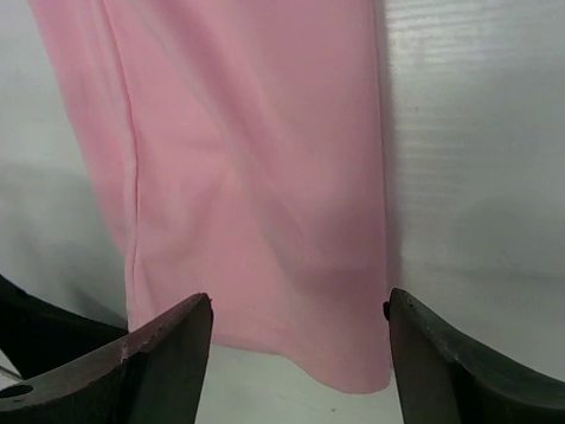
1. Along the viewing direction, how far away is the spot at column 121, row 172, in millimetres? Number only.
261
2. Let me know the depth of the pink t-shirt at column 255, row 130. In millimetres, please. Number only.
201
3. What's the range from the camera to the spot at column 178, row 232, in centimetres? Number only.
24.3
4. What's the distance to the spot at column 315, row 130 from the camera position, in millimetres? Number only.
183
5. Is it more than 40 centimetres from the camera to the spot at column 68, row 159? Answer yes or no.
No
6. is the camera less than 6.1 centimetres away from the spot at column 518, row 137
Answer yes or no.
No
